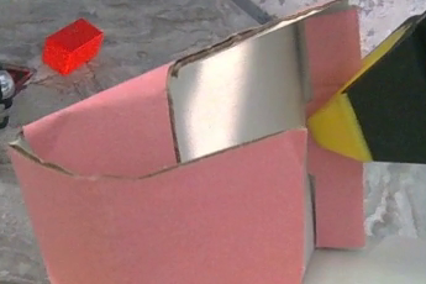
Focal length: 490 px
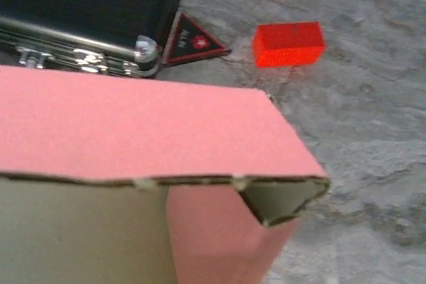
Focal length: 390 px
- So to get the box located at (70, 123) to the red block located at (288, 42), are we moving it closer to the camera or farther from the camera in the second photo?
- farther
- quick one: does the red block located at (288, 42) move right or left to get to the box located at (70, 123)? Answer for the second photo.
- left
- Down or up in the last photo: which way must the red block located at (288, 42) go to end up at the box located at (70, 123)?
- down
